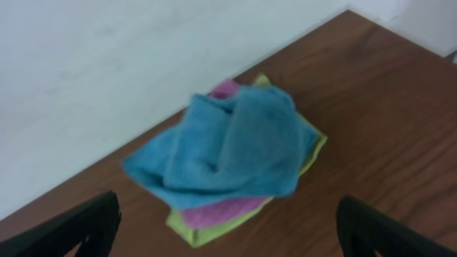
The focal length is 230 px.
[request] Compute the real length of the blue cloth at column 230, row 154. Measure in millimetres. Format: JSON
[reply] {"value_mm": 261}
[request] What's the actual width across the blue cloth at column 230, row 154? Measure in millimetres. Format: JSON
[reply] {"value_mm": 116}
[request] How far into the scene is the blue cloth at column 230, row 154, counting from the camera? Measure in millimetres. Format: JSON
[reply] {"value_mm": 254}
